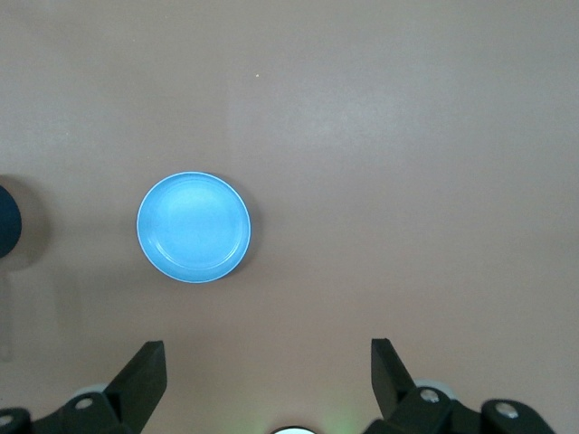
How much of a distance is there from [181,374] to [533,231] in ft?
2.383

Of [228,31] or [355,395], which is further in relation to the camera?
[355,395]

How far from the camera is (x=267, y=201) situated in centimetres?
63.0

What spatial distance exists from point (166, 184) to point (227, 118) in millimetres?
157

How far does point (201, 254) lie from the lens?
630mm

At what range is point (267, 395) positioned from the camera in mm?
694

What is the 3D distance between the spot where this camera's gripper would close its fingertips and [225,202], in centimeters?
47.2

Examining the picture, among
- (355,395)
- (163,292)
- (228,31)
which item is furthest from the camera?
(355,395)

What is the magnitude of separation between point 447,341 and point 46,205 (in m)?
0.794

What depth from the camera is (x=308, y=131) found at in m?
0.612

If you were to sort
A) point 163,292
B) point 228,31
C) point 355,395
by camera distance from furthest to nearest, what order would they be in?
point 355,395, point 163,292, point 228,31

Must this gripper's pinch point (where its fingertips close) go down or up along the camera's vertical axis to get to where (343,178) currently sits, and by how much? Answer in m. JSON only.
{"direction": "up", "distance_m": 0.131}

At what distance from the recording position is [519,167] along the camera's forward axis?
62.8cm

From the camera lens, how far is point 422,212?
0.639 meters

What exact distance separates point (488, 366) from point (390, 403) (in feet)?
2.345

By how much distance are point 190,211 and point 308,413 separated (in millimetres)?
468

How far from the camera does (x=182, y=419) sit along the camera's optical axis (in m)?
0.700

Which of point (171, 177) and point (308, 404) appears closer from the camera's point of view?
point (171, 177)

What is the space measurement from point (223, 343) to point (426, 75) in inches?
24.12

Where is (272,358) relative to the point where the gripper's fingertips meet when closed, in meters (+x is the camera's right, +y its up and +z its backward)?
(-0.026, -0.214, -0.517)

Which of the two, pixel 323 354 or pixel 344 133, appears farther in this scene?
pixel 323 354

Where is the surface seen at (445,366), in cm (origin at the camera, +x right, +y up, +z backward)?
(30.6, -29.5, -69.1)

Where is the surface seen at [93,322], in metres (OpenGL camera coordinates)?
(-0.379, -0.199, -0.664)

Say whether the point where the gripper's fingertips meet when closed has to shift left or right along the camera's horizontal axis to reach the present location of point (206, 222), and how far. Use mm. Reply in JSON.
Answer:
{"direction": "left", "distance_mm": 140}

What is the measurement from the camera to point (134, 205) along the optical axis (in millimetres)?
627

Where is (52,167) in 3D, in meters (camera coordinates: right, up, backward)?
(-0.423, 0.090, -0.615)

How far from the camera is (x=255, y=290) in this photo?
658 millimetres
